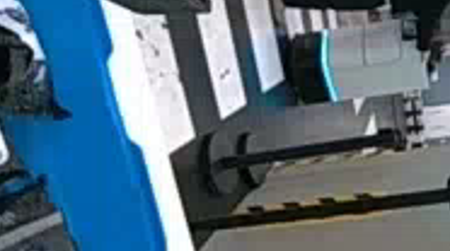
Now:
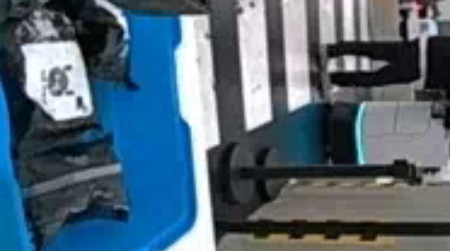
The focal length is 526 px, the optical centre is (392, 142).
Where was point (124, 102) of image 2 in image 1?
[53, 135]
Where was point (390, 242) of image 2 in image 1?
[385, 215]
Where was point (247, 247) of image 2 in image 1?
[239, 240]
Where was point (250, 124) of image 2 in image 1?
[224, 111]
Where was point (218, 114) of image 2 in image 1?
[189, 107]
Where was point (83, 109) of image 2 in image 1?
out of view
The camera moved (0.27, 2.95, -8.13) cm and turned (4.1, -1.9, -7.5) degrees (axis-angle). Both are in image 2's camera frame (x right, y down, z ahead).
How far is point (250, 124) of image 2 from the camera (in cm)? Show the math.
Same point in image 1: (224, 111)
Lens distortion: small
Corrected for the turn = (224, 111) rotated by (-4.1, 1.9, 7.5) degrees = (246, 128)
Shift in x = 246 - 250 = -4 px, too small to triangulate
Estimated depth ≈ 286.6 cm
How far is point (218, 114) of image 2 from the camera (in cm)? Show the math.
Same point in image 1: (189, 107)
Lens distortion: small
Corrected for the turn = (189, 107) rotated by (-4.1, 1.9, 7.5) degrees = (213, 120)
Shift in y = 120 - 114 = 6 px, too small to triangulate
Estimated depth ≈ 248.8 cm
